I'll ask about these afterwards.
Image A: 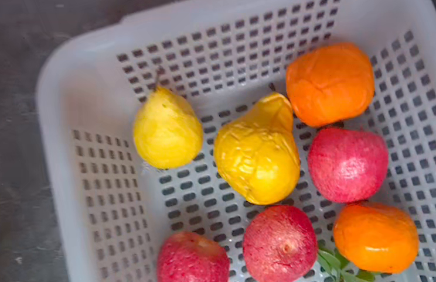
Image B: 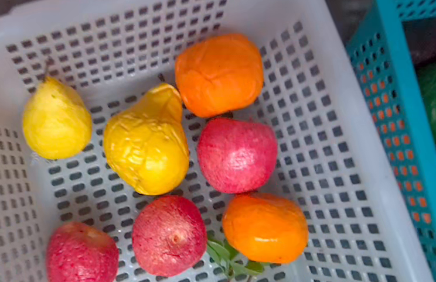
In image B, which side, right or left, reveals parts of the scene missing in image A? right
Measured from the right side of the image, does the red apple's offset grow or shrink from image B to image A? shrink
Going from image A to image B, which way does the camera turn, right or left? right
